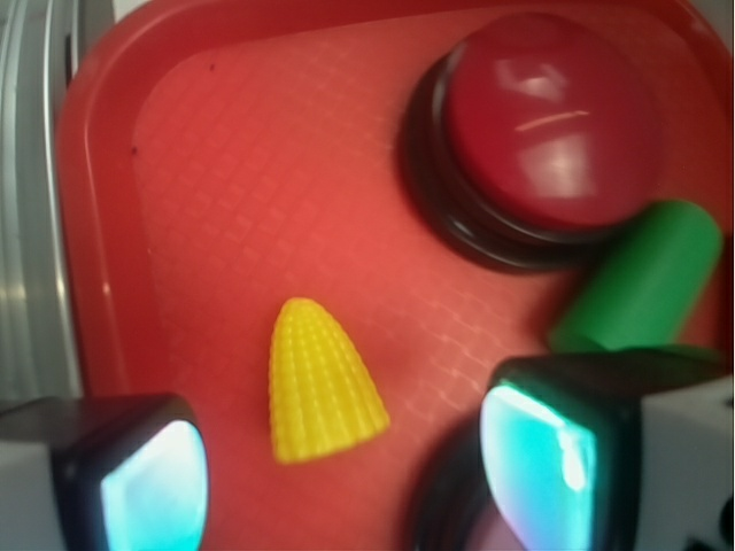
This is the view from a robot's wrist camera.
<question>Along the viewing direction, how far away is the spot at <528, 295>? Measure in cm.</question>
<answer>Roughly 13.4 centimetres from the viewpoint.</answer>
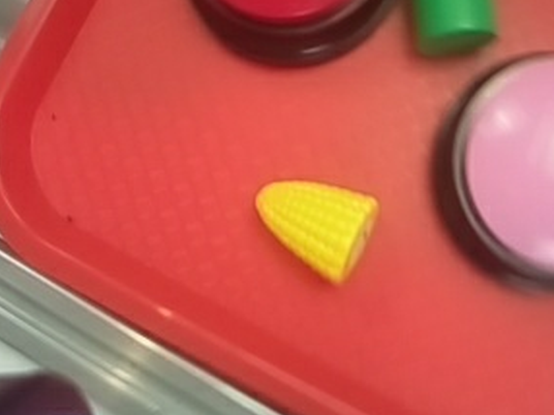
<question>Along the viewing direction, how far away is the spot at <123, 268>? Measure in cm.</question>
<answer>Roughly 25.0 centimetres from the viewpoint.</answer>
